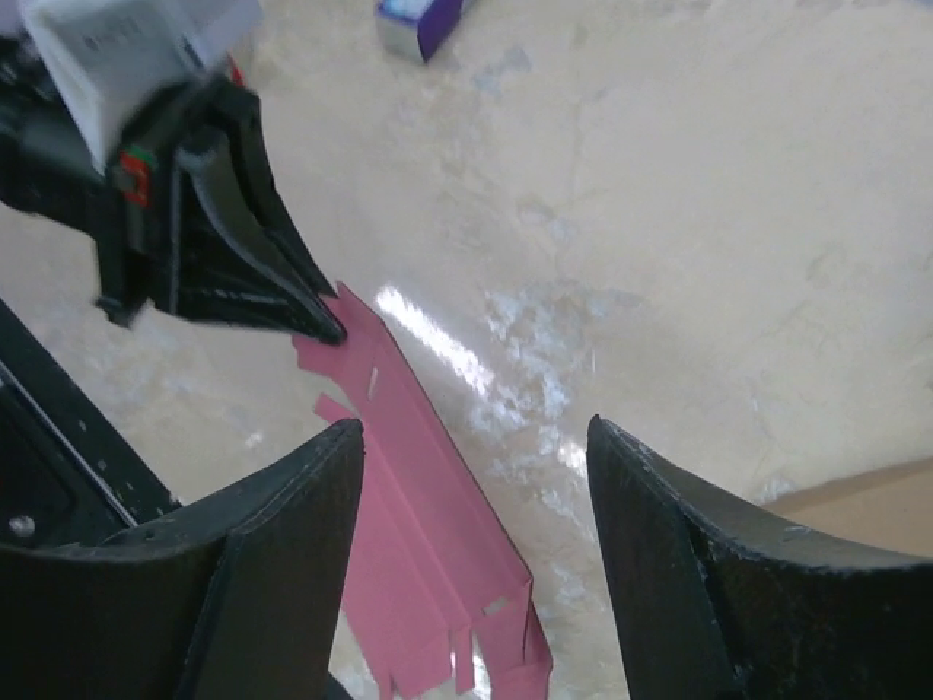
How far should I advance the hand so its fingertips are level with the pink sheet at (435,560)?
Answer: 2.7 cm more.
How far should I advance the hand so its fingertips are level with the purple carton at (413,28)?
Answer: 43.4 cm more.
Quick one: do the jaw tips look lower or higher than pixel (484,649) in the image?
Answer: The jaw tips are higher in the image.
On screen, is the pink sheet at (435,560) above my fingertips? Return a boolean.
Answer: False.
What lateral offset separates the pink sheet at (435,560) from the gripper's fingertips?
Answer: Close to 2.1 cm left.
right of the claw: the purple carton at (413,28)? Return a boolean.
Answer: False
